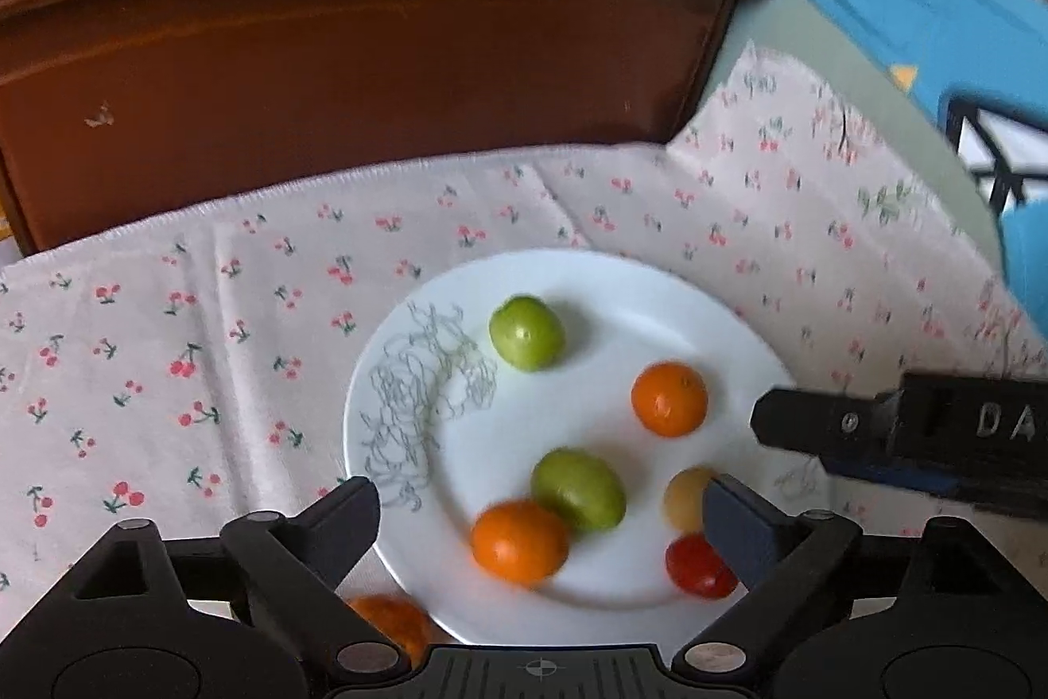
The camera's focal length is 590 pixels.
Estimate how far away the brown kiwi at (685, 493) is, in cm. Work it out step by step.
Real size ≈ 2.5 cm
Endpoints: (678, 531), (691, 467)
Size in pixels = sqrt((691 - 678)^2 + (531 - 467)^2) = 65 px
Depth = focal length * real size / size in pixels = 590 * 2.5 / 65 = 22.7 cm
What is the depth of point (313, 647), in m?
0.061
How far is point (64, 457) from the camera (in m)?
0.183
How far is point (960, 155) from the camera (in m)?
0.252
